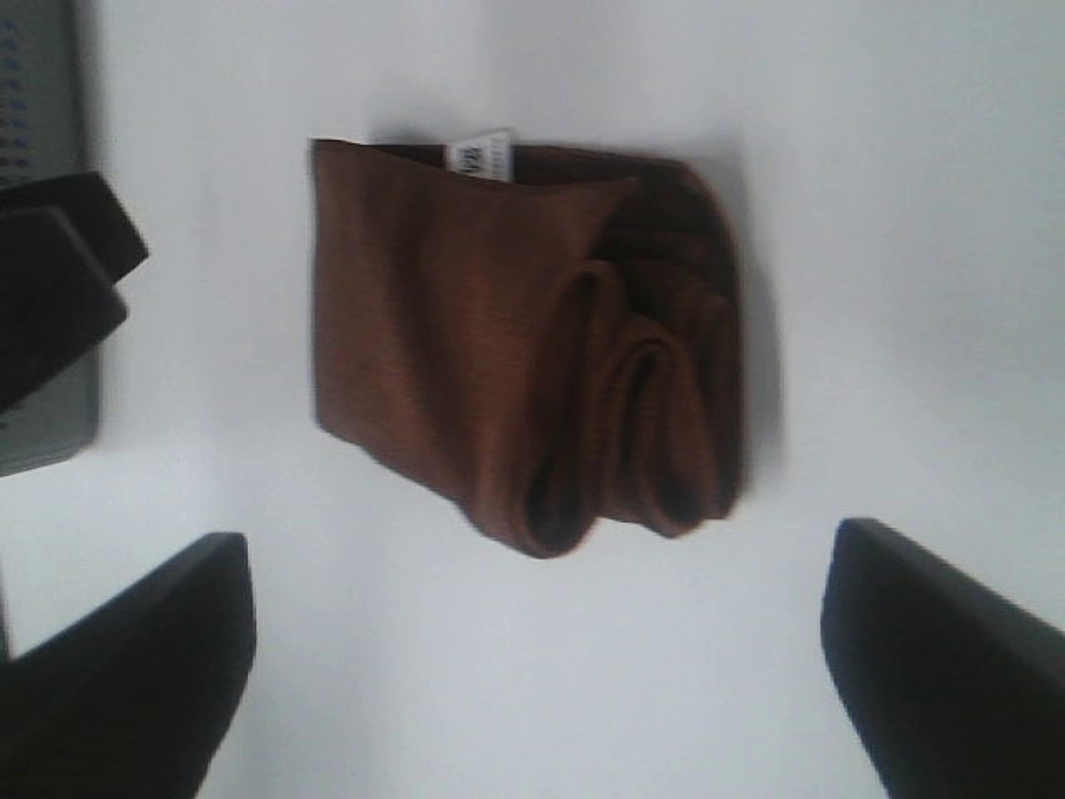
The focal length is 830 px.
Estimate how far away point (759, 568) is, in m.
0.263
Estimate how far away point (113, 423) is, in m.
0.505
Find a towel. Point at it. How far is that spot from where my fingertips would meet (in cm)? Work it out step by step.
Where the fingertips would meet: pixel (534, 587), depth ≈ 12.0 cm
Towel: pixel (516, 403), depth ≈ 24.6 cm
Ahead = object depth − fingertip depth = 24.6 − 12.0 = 12.6 cm
Right of the fingertips ≈ -0.5 cm
Down from the fingertips ≈ -2.2 cm
Distance = √(ahead² + right² + down²) = √(12.6² + (-0.5)² + (-2.2)²) = 12.8 cm
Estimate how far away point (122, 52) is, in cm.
44.0
